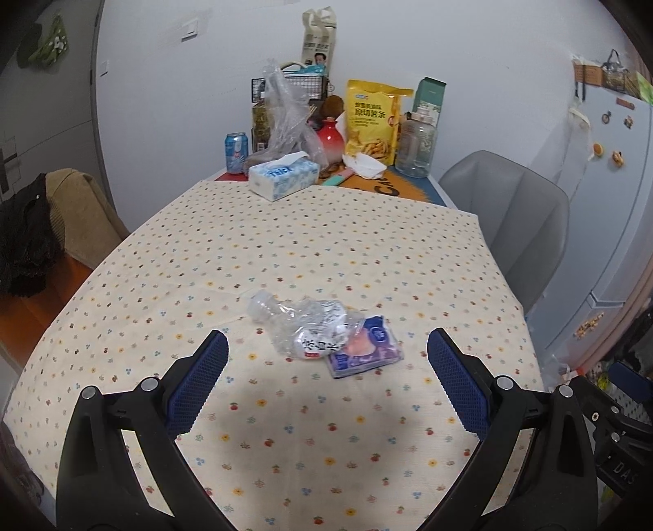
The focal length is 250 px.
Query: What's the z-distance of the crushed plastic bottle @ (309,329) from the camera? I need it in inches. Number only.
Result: 8.6
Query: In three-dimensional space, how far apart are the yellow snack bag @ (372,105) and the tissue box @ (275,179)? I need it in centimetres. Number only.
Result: 43.8
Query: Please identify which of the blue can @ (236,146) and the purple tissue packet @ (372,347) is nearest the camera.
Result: purple tissue packet
